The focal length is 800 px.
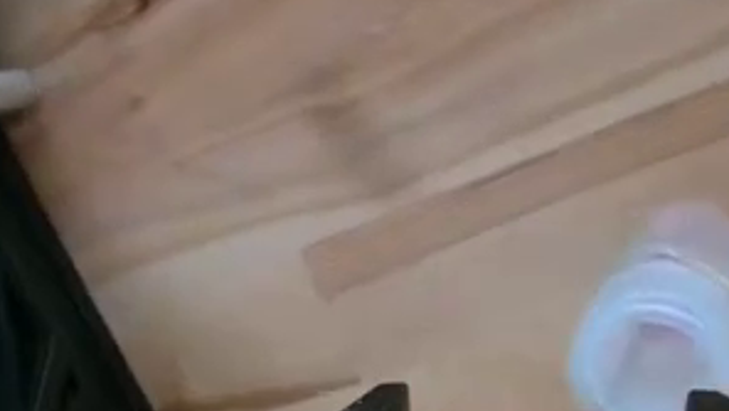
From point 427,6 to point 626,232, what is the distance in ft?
0.25

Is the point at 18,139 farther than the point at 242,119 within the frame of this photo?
Yes

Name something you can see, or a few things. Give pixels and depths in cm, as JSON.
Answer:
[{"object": "bottle", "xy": [661, 345], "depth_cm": 13.3}]

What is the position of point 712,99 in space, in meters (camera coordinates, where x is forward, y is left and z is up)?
(0.178, -0.080, 0.025)

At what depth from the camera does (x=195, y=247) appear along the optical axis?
10.09 inches

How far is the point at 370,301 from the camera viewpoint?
0.23 m

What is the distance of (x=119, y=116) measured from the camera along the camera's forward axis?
256 millimetres

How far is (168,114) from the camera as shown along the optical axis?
0.25m

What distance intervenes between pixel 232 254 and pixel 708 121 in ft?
0.47

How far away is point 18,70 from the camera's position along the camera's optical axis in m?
0.27

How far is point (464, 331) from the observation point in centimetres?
22.2

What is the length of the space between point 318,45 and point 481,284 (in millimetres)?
77

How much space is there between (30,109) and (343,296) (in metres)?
0.12

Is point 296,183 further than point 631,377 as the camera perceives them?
Yes

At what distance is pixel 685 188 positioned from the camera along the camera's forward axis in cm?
18.5

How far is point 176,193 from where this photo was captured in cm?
25.4

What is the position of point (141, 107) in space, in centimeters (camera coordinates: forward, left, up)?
(25.1, 6.4, 2.8)

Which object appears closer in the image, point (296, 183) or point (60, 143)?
point (296, 183)
